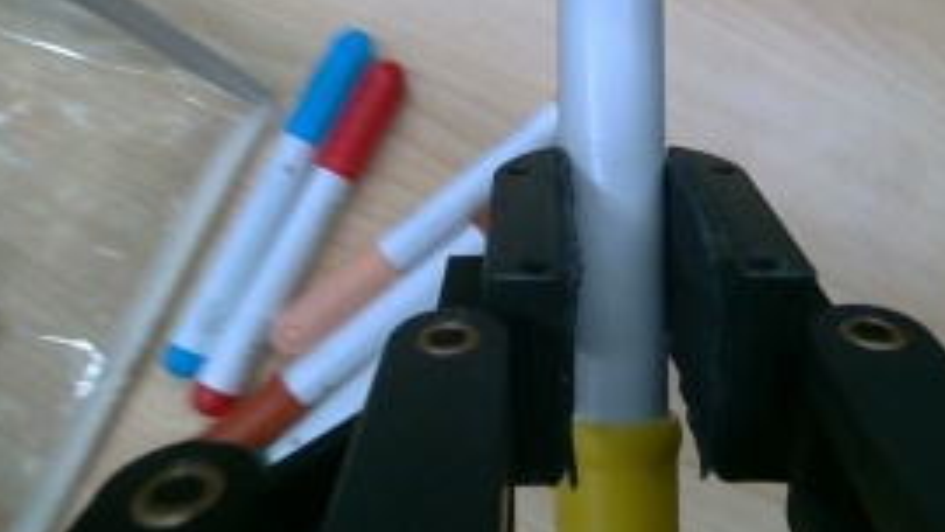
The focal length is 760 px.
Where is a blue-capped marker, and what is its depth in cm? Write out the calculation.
Pixel: (243, 253)
Edges: (175, 374), (362, 33)
Size in pixels = √((362 − 175)² + (374 − 33)²) = 389 px
Real size ≈ 13.4 cm
Depth = focal length × real size ÷ size in pixels = 760 × 13.4 ÷ 389 = 26.2 cm
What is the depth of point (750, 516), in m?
0.24
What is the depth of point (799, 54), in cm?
29.1
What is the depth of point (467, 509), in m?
0.05
